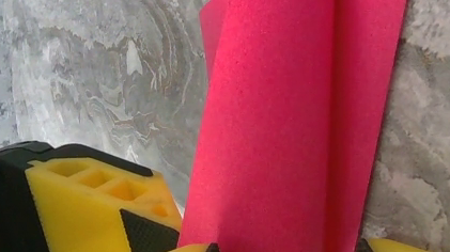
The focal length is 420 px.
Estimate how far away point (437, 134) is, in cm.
8.3
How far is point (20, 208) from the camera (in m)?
0.136
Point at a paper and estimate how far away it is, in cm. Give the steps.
Pixel: (306, 27)
Edge pixels: (211, 81), (382, 118)
Size in pixels = sqrt((382 - 211)**2 + (118 - 81)**2) = 175 px
Actual size ~ 3.9 cm
Depth = focal length * actual size / size in pixels = 420 * 3.9 / 175 = 9.4 cm
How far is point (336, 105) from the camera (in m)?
0.098
